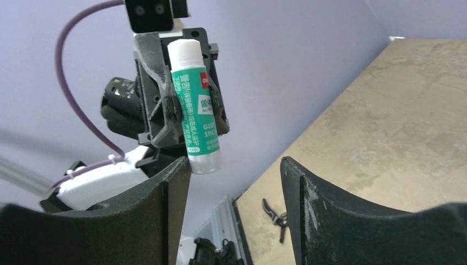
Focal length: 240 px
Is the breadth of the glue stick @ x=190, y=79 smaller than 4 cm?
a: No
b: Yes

b

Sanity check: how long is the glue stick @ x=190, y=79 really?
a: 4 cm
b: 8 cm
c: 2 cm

b

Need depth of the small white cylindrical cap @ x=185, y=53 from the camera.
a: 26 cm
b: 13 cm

b

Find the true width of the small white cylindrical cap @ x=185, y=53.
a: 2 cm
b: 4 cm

a

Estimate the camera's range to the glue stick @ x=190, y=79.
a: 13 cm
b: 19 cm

a

